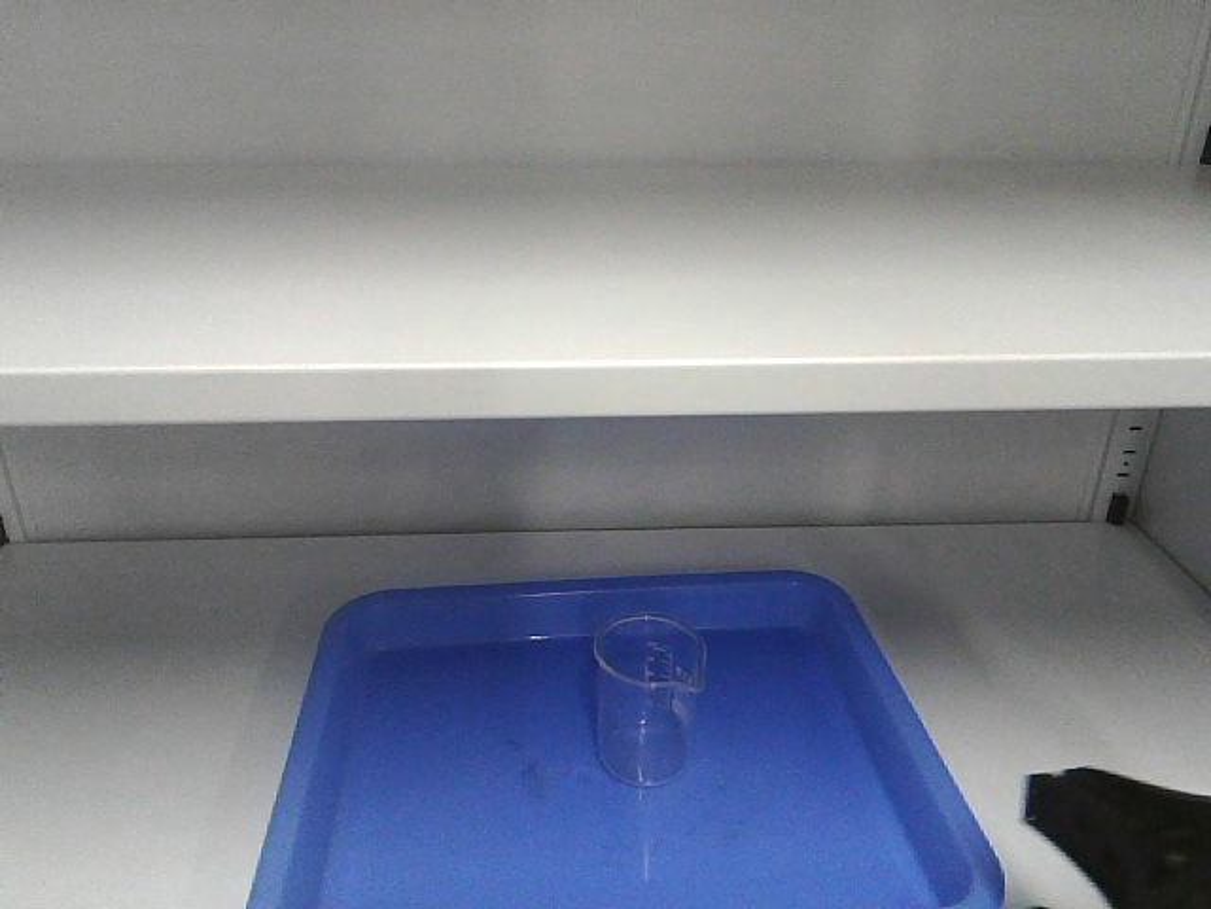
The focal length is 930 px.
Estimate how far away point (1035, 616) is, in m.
0.634
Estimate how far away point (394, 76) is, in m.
0.596
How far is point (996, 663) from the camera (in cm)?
59.1
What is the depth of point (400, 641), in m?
0.592
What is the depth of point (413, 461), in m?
0.711
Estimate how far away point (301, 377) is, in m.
0.290
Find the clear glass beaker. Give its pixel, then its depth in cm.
(644, 722), 52.8 cm
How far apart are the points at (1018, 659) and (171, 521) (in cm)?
62.1
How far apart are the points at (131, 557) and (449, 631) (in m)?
0.275
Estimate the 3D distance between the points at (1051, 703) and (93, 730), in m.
0.561
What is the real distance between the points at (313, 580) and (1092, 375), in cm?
53.2
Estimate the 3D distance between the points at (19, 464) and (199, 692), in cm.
25.9
